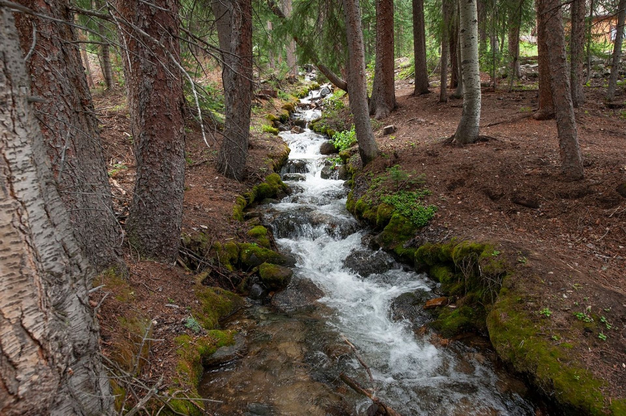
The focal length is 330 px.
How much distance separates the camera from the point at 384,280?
6.16 m

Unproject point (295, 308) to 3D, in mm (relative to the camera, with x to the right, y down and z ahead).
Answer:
(-297, 1685, 5477)

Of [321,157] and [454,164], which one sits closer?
[454,164]

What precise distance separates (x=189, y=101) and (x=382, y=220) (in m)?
6.66

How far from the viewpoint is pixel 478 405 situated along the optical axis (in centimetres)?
356

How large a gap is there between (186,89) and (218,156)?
76.7 inches

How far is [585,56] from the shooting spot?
12180mm

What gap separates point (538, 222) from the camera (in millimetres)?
5414

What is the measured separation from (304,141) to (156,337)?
11.5 m

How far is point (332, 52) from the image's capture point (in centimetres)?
1155

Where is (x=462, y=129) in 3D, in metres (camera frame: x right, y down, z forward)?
(3.90, -2.06, 8.56)

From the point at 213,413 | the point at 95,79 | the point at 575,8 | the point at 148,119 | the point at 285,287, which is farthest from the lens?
the point at 95,79

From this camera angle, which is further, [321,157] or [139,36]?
[321,157]

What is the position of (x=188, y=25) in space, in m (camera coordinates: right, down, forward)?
(-1.41, -2.07, 3.71)

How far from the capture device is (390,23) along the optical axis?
39.8 feet

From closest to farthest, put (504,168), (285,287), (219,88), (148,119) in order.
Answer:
(148,119)
(285,287)
(504,168)
(219,88)

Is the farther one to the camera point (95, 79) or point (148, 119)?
point (95, 79)

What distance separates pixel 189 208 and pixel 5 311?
206 inches

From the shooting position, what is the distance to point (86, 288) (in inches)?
74.5

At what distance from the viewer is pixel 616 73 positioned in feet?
37.8

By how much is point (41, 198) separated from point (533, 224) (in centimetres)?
626

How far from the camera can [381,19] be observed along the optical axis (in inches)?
476

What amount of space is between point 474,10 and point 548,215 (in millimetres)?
5090
